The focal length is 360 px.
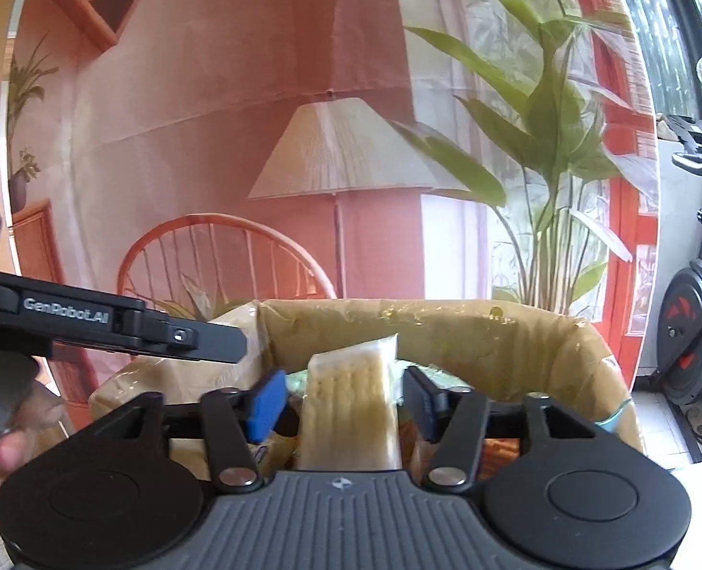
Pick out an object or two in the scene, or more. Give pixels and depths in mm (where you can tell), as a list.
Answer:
- cracker pack (352, 398)
- box (440, 330): 277 mm
- exercise bike (698, 330)
- printed backdrop (297, 88): 401 mm

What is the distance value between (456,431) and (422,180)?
39.1 centimetres

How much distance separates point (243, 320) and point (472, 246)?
29.4 centimetres

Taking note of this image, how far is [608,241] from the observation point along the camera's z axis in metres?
0.41

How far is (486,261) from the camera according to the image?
44.3 cm

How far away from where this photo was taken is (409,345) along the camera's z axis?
0.945ft

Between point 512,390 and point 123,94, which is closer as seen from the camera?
point 512,390

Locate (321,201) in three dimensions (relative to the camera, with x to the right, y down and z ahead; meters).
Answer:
(-0.038, -0.105, 0.443)

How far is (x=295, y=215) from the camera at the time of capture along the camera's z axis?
1.483 feet

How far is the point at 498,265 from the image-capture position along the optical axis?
17.44 inches

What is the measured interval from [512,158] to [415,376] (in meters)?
0.39

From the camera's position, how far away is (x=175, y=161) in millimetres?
446

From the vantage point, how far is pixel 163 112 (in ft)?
1.40

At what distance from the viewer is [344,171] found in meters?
0.43

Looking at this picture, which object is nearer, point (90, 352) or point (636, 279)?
point (636, 279)

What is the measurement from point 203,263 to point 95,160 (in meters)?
0.28

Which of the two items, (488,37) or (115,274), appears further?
(115,274)

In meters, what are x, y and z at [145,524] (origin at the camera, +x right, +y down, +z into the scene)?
(-0.031, 0.037, 0.039)
